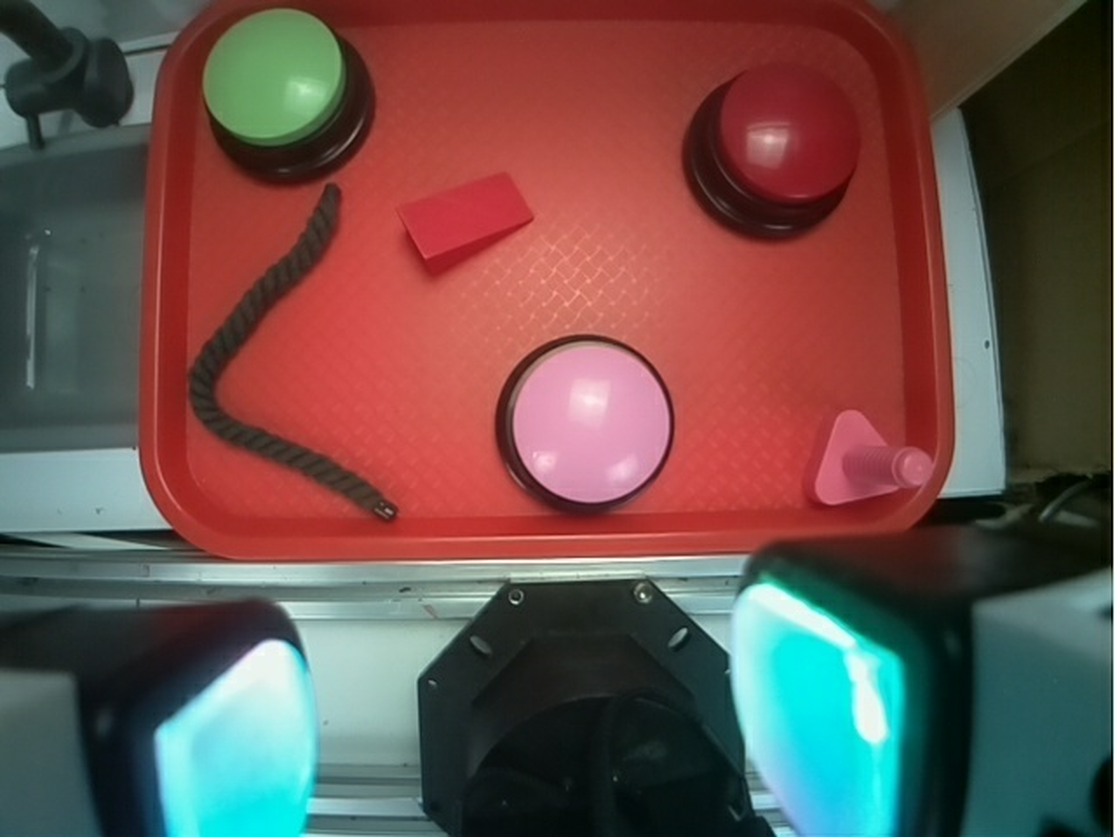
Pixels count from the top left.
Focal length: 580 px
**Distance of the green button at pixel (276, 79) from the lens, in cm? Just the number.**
26.2

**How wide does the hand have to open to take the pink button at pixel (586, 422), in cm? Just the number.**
8.0

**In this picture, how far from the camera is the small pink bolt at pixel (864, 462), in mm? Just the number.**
269

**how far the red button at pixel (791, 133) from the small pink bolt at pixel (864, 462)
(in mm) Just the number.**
161

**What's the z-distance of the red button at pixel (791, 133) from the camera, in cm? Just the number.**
26.6

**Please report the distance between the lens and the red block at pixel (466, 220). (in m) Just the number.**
0.279

